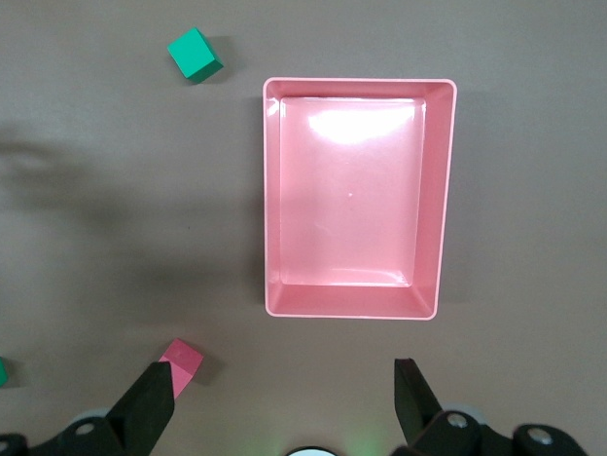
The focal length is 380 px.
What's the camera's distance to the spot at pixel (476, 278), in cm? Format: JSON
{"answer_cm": 61.5}

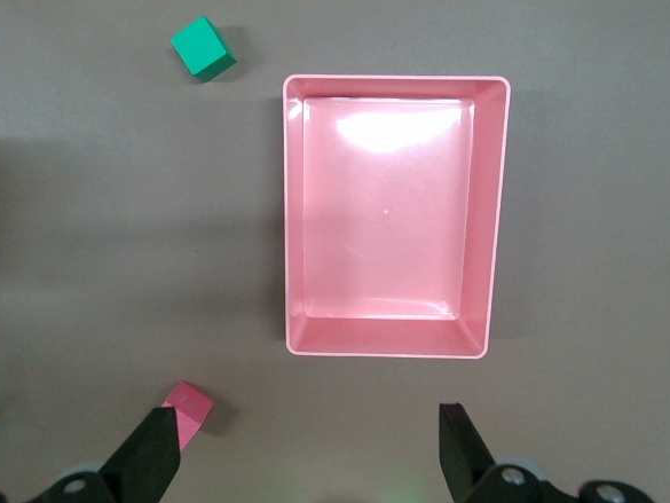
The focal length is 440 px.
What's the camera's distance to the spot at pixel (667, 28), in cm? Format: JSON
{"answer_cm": 53.0}

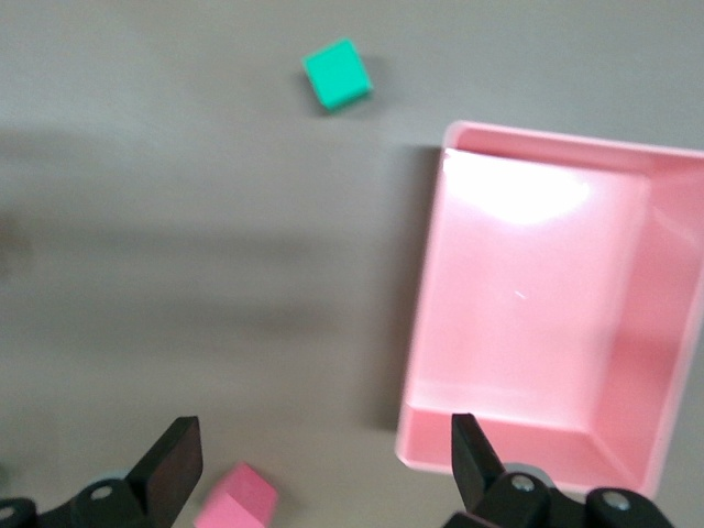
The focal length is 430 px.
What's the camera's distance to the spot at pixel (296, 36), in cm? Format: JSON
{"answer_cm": 44.2}

